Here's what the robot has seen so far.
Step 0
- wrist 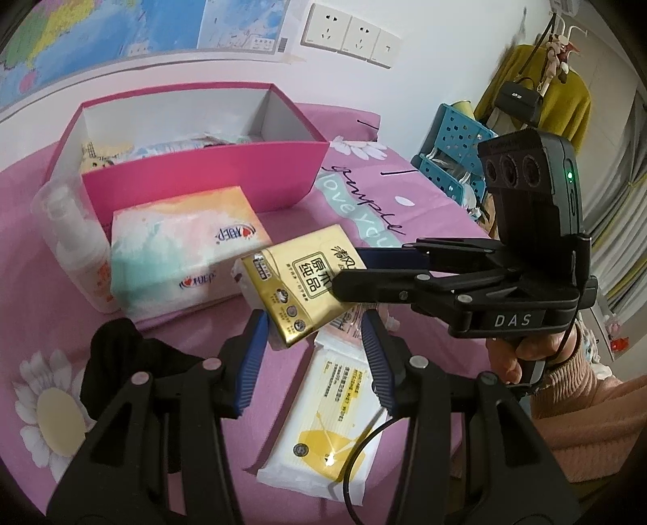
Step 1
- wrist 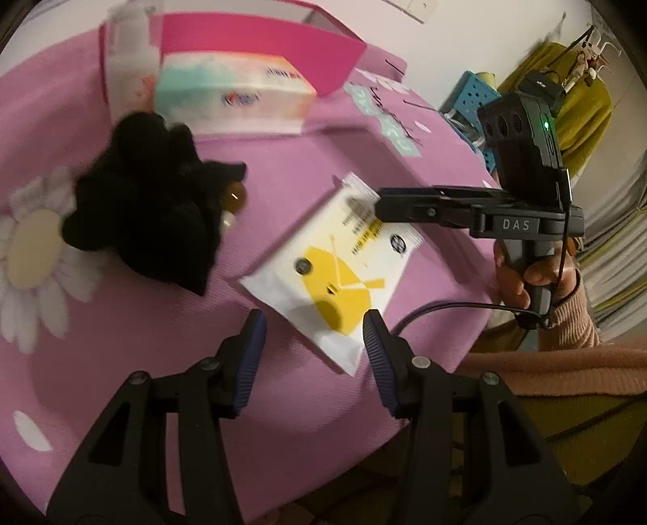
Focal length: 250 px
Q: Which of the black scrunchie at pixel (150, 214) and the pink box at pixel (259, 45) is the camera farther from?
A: The pink box is the more distant one.
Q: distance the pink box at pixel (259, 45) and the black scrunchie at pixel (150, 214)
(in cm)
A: 20.1 centimeters
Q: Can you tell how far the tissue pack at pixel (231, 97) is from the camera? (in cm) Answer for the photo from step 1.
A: It's 14.5 centimeters away.
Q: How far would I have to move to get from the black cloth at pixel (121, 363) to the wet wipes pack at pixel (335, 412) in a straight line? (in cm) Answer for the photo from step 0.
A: The distance is about 14.6 centimeters.
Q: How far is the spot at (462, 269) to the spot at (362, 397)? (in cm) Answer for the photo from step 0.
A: I get 12.1 centimeters.
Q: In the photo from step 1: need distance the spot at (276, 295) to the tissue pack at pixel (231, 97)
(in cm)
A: Roughly 14.0 centimeters.
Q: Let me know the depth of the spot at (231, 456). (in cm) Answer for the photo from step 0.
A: Around 12.1 centimeters.
